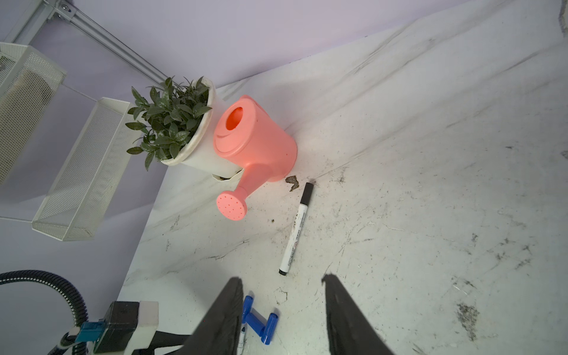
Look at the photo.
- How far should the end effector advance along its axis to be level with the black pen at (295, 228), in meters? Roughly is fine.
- 0.18 meters
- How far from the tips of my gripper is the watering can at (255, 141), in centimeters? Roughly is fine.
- 22 centimeters
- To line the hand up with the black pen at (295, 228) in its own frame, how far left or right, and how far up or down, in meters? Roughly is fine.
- right: 0.03 meters; down: 0.12 meters
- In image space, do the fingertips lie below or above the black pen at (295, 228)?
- below
